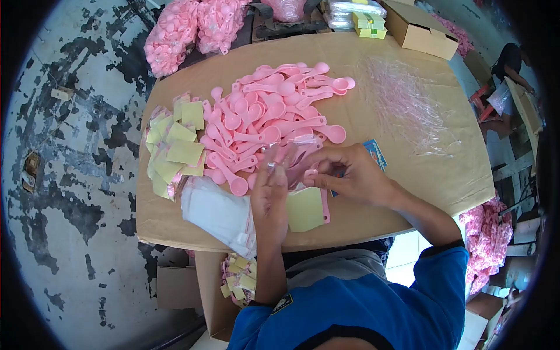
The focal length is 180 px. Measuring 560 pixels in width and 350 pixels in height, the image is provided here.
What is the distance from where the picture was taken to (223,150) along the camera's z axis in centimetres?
37.2

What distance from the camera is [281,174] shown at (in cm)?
21.6

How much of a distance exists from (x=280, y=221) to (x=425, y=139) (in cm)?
35.8

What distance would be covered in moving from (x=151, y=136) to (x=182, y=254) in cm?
103.8

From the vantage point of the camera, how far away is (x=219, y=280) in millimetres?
857

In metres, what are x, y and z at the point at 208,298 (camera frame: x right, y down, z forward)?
(-0.345, 0.641, 0.694)

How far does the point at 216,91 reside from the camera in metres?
0.429

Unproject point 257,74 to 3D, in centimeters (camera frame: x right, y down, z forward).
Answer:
(-4.7, -24.0, 39.4)

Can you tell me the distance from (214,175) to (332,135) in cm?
26.2

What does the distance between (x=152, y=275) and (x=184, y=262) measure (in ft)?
1.091

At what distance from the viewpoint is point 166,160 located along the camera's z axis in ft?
1.177

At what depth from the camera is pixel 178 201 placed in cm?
38.9

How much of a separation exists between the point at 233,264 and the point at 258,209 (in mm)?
877

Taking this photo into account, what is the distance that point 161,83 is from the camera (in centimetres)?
53.7

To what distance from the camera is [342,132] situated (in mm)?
336

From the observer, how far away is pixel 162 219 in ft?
1.279

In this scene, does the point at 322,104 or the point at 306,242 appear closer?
the point at 306,242

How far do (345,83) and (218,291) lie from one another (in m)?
1.108

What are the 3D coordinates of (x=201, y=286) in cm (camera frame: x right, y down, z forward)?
(-36.2, 54.9, 68.1)
